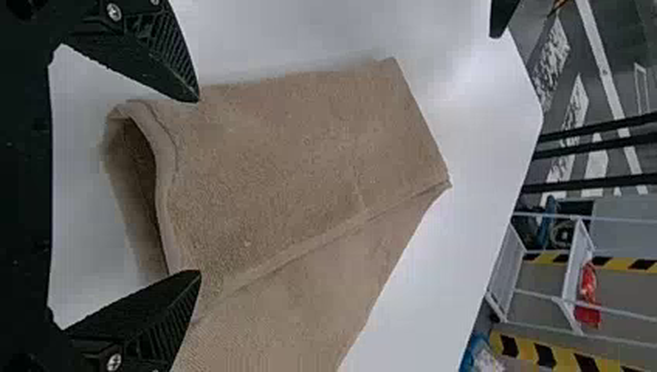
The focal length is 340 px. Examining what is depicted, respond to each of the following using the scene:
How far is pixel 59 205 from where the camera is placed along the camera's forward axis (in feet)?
0.686

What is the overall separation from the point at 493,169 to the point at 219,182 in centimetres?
47.6

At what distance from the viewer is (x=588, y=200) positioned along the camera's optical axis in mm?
2351

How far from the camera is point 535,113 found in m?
0.716

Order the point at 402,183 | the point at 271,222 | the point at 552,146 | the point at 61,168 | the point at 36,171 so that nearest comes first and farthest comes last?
the point at 36,171
the point at 61,168
the point at 271,222
the point at 402,183
the point at 552,146

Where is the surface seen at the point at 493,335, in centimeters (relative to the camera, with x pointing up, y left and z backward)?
(-92.6, -98.1, -204.7)

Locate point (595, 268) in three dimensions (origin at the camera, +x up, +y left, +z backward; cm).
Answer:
(-50.4, -156.5, -198.8)

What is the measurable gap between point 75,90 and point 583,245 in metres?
2.259

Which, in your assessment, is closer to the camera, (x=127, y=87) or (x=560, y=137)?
(x=127, y=87)

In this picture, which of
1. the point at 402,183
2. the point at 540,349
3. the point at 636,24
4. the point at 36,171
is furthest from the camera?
the point at 636,24

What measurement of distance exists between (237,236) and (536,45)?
143.94 inches

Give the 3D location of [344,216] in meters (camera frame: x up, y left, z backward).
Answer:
(-0.032, -0.011, -0.337)

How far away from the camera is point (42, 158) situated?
9.2cm

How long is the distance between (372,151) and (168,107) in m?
0.208

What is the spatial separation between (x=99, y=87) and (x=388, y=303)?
0.336 meters

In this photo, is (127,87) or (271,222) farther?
(271,222)

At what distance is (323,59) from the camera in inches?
14.03

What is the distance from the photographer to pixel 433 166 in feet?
1.373

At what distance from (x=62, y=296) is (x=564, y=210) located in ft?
9.451

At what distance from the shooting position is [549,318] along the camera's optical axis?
1.926m

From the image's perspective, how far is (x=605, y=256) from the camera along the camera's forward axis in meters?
2.011

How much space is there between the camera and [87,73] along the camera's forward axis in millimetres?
225

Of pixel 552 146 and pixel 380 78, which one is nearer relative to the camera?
pixel 380 78
